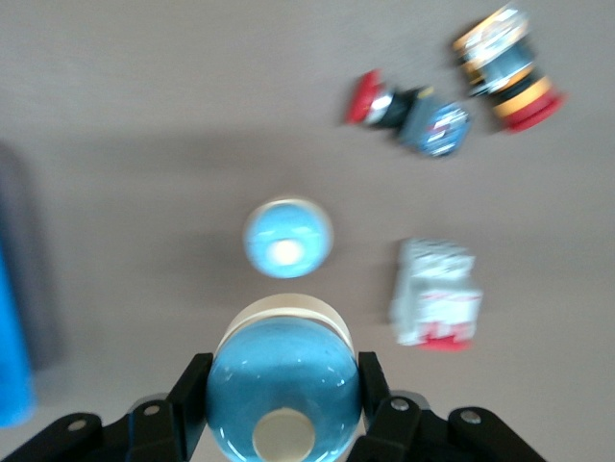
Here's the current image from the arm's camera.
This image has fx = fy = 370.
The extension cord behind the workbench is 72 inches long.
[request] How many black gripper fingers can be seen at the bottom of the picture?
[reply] Two
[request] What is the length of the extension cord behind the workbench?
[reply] 72 inches
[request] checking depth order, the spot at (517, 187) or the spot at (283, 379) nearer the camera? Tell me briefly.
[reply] The spot at (283, 379) is in front.
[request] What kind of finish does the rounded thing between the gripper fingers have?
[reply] Smooth and glossy
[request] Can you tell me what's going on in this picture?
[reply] A black gripper is around a shiny blue, rounded object on a plain grey surface, with several small parts and other blue items scattered nearby.
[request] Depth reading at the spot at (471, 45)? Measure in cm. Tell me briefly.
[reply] Estimated at 24.0 centimeters.
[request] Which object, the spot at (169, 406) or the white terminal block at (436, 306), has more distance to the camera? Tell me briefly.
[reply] Looks like the white terminal block at (436, 306).
